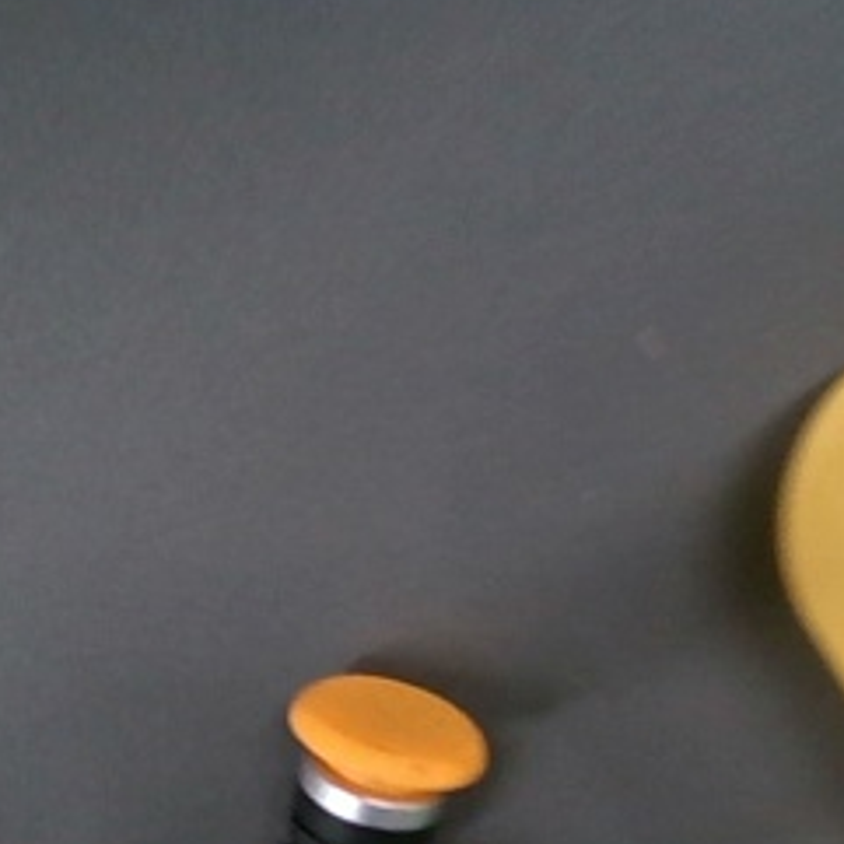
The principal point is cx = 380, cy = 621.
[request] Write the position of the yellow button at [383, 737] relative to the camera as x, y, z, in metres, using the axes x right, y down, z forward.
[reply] 0.001, 0.021, 0.252
